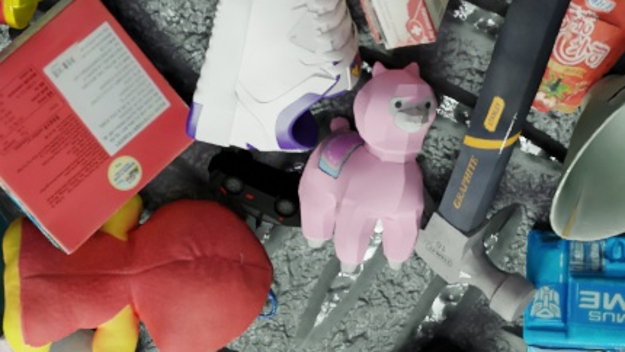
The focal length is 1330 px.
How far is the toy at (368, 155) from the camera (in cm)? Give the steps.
Edge pixels: (377, 63), (353, 267)
Physical size ≈ 15.3 cm
Size in the image = √((377 - 353)² + (267 - 63)²) = 205 px
Distance = focal length × physical size / size in the image = 1330 × 15.3 / 205 = 99.3 cm
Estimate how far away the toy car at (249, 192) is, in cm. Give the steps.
Edge pixels: (208, 183), (298, 183)
Physical size ≈ 7.2 cm
Size in the image = 298 - 208 = 90 px
Distance = focal length × physical size / size in the image = 1330 × 7.2 / 90 = 106.4 cm
